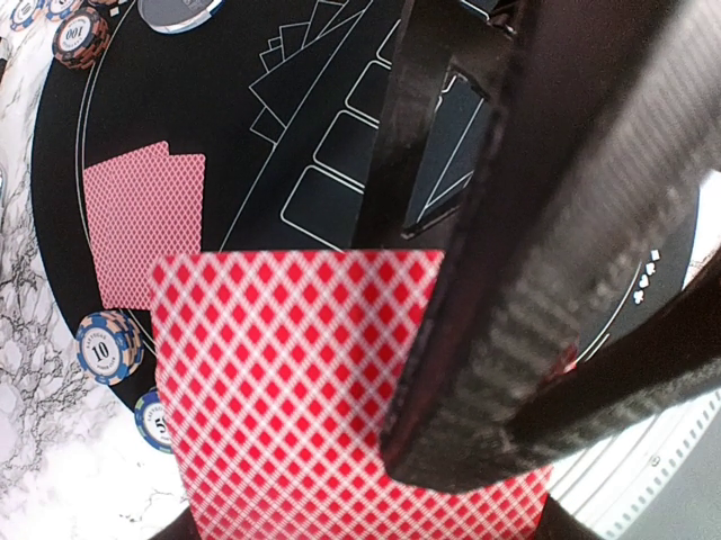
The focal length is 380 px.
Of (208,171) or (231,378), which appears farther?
(208,171)

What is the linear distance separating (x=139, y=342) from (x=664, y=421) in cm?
38.7

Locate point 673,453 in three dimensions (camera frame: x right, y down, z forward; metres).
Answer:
(0.271, 0.156, 0.237)

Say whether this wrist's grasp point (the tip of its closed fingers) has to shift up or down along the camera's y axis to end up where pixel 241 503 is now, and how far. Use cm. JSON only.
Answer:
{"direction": "up", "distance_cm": 1.6}

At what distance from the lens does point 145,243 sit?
0.191m

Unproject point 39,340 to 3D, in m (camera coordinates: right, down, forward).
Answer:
(-0.227, 0.043, 0.194)

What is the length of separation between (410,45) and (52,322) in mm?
264

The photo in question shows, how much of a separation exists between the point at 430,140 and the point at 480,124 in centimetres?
3.2

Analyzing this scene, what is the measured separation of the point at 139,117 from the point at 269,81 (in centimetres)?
8.2

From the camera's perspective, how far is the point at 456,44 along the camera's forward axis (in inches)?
3.10

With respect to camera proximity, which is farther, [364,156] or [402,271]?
[364,156]

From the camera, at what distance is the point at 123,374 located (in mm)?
177

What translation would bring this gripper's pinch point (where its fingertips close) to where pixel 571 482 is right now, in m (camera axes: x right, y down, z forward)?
(0.152, 0.100, 0.136)

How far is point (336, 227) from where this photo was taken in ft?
0.649

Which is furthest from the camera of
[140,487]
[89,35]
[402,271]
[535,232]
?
[140,487]

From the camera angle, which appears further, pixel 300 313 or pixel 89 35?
pixel 89 35

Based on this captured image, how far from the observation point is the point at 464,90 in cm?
19.5

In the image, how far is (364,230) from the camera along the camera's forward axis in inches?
3.80

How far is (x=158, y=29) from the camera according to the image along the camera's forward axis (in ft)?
0.578

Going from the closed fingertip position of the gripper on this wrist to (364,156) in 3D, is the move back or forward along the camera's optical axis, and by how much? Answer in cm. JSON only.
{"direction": "forward", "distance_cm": 10.2}

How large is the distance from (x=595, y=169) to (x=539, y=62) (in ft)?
0.034

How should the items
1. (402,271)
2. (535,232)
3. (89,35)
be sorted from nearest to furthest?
(535,232), (402,271), (89,35)

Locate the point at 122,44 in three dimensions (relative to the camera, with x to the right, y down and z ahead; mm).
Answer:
(-158, -150, 178)

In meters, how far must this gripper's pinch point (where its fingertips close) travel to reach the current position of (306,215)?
0.138

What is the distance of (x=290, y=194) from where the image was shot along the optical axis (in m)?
0.195

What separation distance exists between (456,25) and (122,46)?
22.3 centimetres

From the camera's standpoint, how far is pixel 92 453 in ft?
0.667
